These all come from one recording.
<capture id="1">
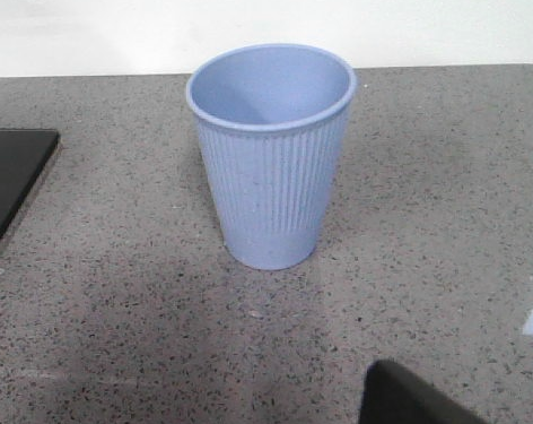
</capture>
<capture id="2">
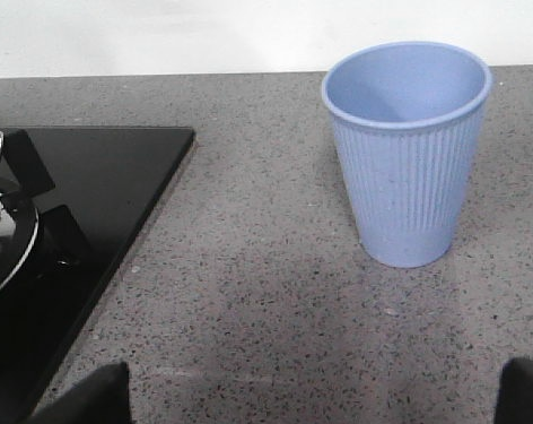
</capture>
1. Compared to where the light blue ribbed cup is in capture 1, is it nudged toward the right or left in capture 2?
right
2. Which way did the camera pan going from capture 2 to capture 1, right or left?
right
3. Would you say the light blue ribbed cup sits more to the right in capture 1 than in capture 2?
no
